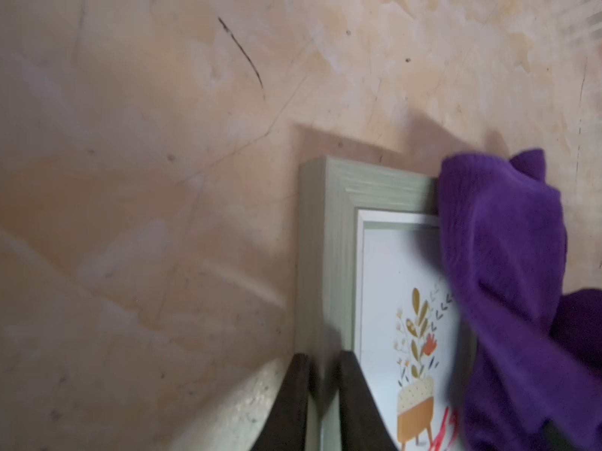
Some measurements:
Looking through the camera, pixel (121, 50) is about 7.7 cm away.
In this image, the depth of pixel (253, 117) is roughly 9.5 cm.
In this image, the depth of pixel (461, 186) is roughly 11.3 cm.
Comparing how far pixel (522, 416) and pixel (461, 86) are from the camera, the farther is pixel (461, 86).
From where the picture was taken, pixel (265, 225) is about 9.9 cm away.
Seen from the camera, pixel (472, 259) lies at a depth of 11.5 cm.
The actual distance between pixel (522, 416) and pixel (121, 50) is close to 21.9 cm.
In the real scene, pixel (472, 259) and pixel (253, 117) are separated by 11.4 cm, point to point.
